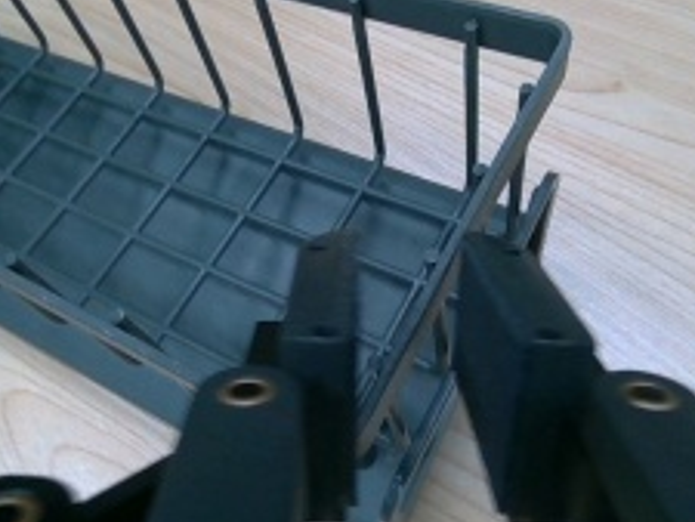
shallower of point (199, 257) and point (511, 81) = point (199, 257)
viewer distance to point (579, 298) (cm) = 21
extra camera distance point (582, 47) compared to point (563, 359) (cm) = 18
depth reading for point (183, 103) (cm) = 23
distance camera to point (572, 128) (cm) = 24
